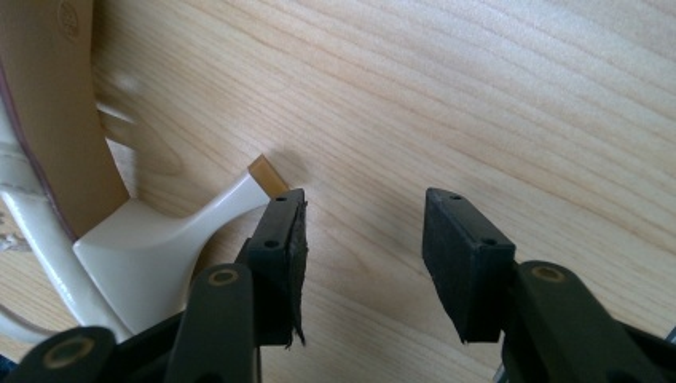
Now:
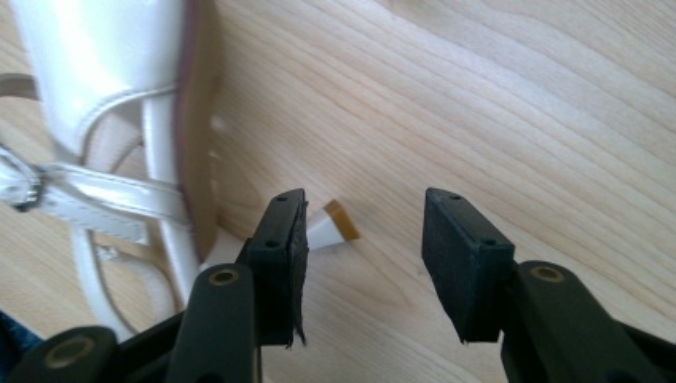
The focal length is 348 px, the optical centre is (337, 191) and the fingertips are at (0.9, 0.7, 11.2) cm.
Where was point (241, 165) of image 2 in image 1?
[157, 127]
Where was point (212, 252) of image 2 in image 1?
[97, 227]
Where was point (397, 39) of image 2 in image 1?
out of view
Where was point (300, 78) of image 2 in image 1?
[207, 12]
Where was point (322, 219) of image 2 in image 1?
[243, 178]
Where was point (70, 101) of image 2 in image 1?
out of view
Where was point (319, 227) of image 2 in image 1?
[239, 187]
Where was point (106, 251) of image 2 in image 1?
[4, 240]
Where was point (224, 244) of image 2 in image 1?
[125, 219]
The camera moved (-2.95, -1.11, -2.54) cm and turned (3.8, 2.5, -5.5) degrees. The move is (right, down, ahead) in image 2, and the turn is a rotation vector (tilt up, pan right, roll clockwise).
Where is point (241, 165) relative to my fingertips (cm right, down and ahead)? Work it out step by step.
Match in image 1: (157, 127)
Lens distortion: small
Corrected for the turn = (157, 127) rotated by (-3.8, -2.5, 5.5) degrees = (146, 132)
Disparity in x = 146 − 241 = -95 px
Pixels from centre = 146 − 337 = -191 px
Depth = (focal length × move right − pixels from centre × move ahead) ÷ disparity = (348 × (-2.95) − (-191) × (-2.54)) ÷ (-95) = (-1026.6 − 485.14) ÷ (-95) = -1511.74 ÷ (-95) = 15.9 cm
Right of the camera = (x − centre x) × depth ÷ focal length = (241 − 337) × 15.9 ÷ 348 = -4.4 cm
Down from the camera = (y − centre y) × depth ÷ focal length = (165 − 191) × 15.9 ÷ 348 = -1.2 cm
Offset = (right, down, depth) − fingertips = (-4.4, -1.2, 15.9) − (0.9, 0.7, 11.2) = (-5.3, -1.9, 4.7) cm
Between the fingers? no
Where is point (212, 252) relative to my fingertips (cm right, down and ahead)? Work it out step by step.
Match in image 1: (97, 227)
Lens distortion: small
Corrected for the turn = (97, 227) rotated by (-3.8, -2.5, 5.5) degrees = (68, 227)
Disparity in x = 68 − 212 = -144 px
Pixels from centre = 68 − 337 = -269 px
Depth = (focal length × move right − pixels from centre × move ahead) ÷ disparity = (348 × (-2.95) − (-269) × (-2.54)) ÷ (-144) = (-1026.6 − 683.26) ÷ (-144) = -1709.86 ÷ (-144) = 11.9 cm
Right of the camera = (x − centre x) × depth ÷ focal length = (212 − 337) × 11.9 ÷ 348 = -4.3 cm
Down from the camera = (y − centre y) × depth ÷ focal length = (252 − 191) × 11.9 ÷ 348 = 2.1 cm
Offset = (right, down, depth) − fingertips = (-4.3, 2.1, 11.9) − (0.9, 0.7, 11.2) = (-5.2, 1.4, 0.7) cm
Between the fingers? no
